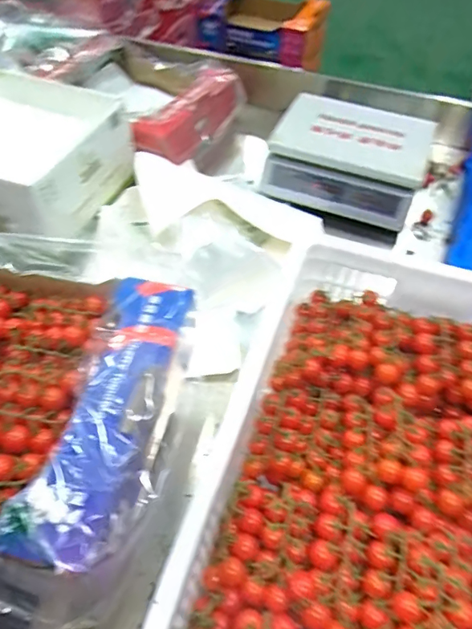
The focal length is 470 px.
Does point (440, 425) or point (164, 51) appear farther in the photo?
point (164, 51)

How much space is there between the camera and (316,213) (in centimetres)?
94.0

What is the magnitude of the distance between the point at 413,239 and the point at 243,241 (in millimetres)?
362

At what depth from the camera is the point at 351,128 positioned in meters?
0.925

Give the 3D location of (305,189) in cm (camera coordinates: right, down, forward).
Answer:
(13.8, -24.8, 92.7)

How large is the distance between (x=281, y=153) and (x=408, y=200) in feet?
0.854

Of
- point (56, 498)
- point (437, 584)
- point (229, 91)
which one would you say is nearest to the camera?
point (56, 498)

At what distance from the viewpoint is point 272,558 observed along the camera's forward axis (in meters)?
0.474

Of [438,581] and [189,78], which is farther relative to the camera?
[189,78]

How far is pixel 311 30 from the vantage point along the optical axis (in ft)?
5.678

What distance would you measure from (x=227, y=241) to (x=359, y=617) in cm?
52.7

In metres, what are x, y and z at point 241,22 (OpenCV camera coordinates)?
(0.022, -1.217, 1.938)

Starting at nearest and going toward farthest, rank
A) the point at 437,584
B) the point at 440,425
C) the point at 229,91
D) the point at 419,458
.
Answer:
the point at 437,584 → the point at 419,458 → the point at 440,425 → the point at 229,91

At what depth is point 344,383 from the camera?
0.601 m

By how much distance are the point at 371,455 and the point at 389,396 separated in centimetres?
7.2

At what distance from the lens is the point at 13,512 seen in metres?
0.375

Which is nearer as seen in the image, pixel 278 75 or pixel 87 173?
pixel 87 173

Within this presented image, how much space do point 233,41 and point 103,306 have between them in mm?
1642

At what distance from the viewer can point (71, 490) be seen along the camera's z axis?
15.11 inches

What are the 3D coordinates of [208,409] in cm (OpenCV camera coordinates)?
(-4.1, 14.2, 69.4)

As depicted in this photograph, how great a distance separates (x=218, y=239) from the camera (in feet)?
2.455

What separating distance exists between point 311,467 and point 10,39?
1199mm

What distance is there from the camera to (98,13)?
1.292 m
